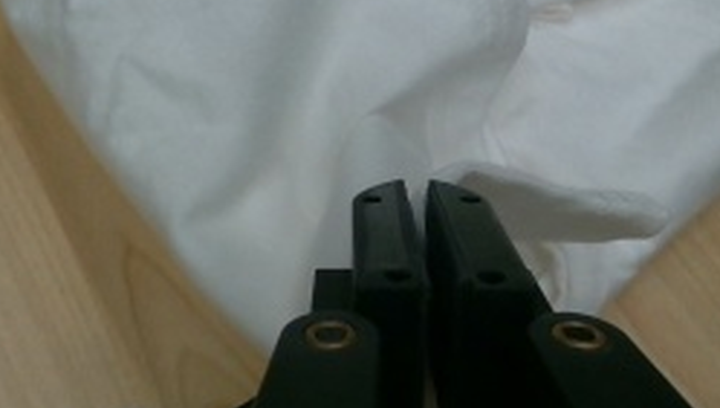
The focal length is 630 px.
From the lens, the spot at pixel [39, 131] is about 16.9 centimeters away.
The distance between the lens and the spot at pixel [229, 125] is 14.1 centimeters.
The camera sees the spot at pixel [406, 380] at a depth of 8.0 centimeters.
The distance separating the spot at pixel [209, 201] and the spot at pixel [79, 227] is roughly 4.8 centimeters.
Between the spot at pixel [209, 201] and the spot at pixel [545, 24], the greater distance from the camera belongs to the spot at pixel [545, 24].
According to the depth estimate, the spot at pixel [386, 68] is 14.5 centimeters from the camera.
